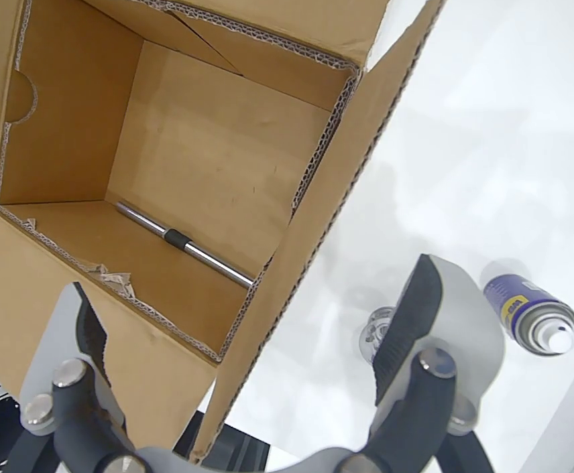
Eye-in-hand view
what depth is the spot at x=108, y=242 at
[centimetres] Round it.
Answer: 34 centimetres
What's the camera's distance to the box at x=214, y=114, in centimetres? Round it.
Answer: 38 centimetres
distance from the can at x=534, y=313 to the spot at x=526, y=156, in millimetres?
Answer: 152 millimetres
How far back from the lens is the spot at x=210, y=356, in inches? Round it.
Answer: 10 inches
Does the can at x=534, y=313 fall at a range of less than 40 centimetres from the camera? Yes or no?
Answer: Yes
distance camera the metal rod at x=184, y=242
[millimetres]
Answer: 399 millimetres
